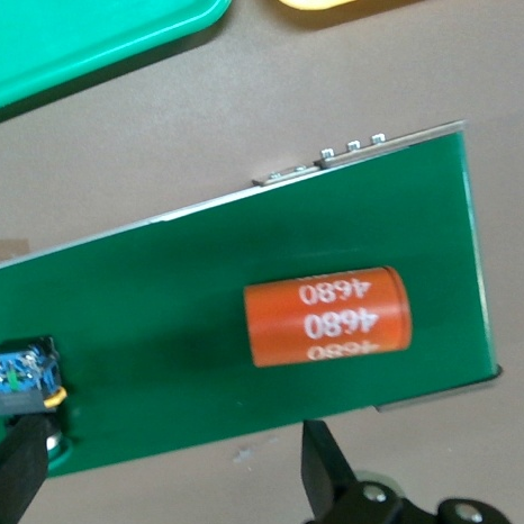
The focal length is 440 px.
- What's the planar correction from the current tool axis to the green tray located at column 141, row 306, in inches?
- Move 1.1 inches to the left and 1.1 inches up to align with the green tray located at column 141, row 306.
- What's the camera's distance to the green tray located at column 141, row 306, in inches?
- Somewhere near 10.4 inches.
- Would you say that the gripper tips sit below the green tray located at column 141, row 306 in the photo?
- Yes.
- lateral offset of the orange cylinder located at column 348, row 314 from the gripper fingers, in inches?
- Looks like 3.2 inches to the right.
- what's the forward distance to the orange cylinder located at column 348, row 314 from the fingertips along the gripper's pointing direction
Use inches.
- 2.3 inches in the pointing direction.
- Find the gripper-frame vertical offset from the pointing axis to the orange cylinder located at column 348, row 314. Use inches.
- Jog 1.2 inches up.
